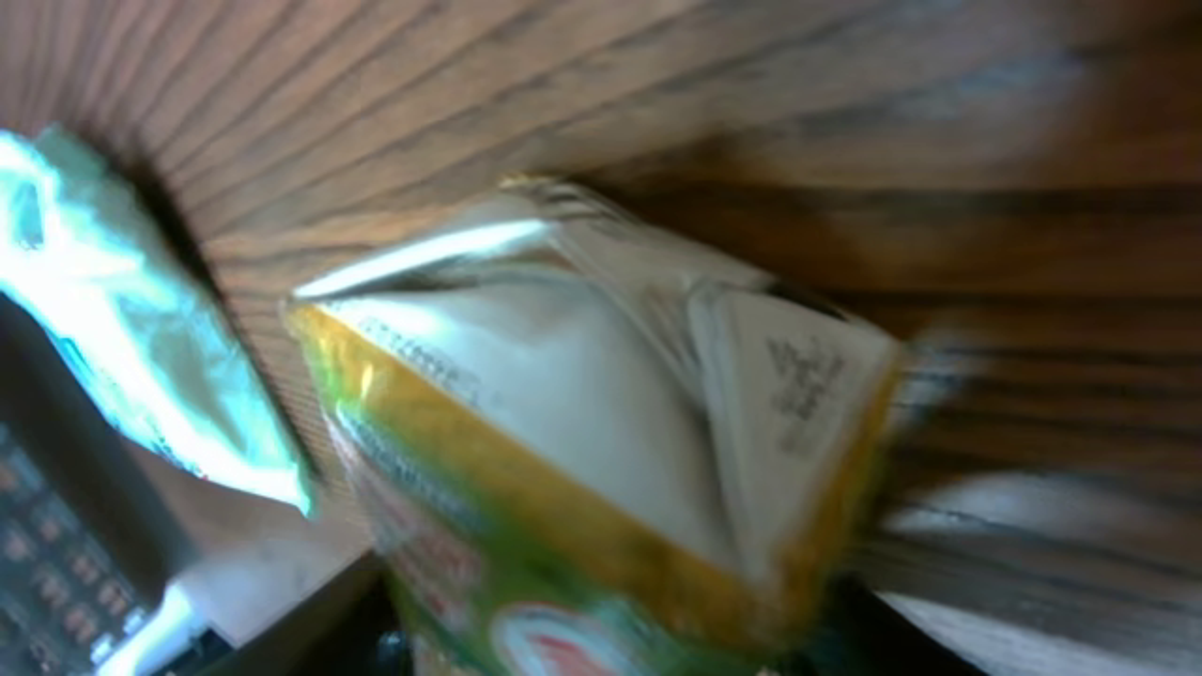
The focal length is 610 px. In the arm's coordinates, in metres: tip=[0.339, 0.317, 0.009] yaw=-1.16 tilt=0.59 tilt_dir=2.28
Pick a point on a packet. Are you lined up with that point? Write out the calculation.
Packet: at (603, 404)
Where the gripper would land: (653, 481)
Error right in the picture ≈ 0.009 m (measured parallel to the ground, though from here the point appears left of the landing spot)
Error up in the picture ≈ 0.044 m
Picture right, in the arm's axes = (cos(yaw), sin(yaw)) = (cos(-1.16), sin(-1.16)) = (0.399, -0.917)
Picture up, in the arm's axes = (-sin(yaw), cos(yaw)) = (0.917, 0.399)
Move = error right · picture right + error up · picture up = 0.009 · (0.399, -0.917) + 0.044 · (0.917, 0.399) = (0.044, 0.009) m
Target = tip + move = (0.339, 0.317) + (0.044, 0.009) = (0.383, 0.326) m
Distance to move = √(0.044² + 0.009²) = 0.045 m
Lined up (within 0.02 m)? 0.045 ≥ 0.02, so no
